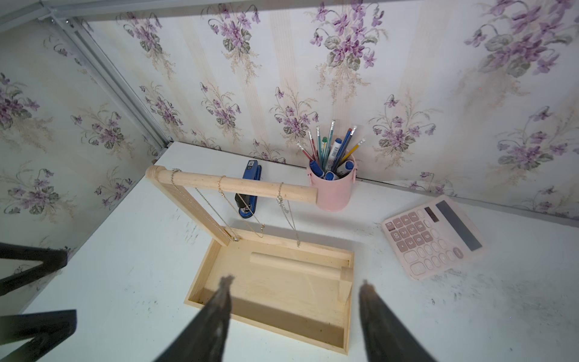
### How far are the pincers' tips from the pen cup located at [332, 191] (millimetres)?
337mm

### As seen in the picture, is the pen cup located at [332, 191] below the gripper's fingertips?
no

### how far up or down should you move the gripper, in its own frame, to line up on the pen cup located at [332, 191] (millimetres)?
119mm down

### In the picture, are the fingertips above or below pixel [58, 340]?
above

